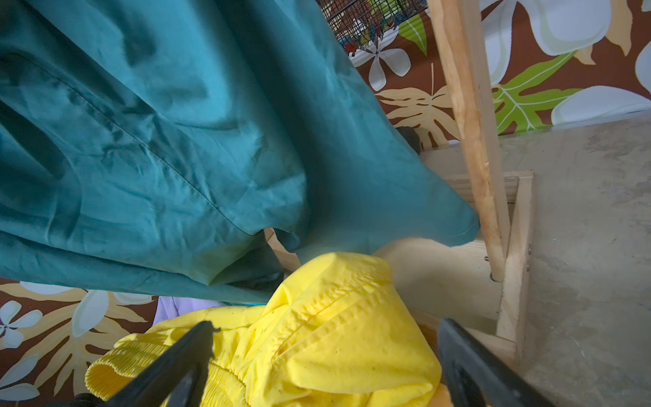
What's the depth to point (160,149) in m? 0.188 meters
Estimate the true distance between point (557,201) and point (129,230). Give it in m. 0.511 meters
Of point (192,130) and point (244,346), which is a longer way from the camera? point (244,346)
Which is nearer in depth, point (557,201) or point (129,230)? point (129,230)
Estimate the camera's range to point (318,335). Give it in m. 0.180 meters
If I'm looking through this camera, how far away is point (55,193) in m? 0.187 meters
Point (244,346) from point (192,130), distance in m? 0.219 meters
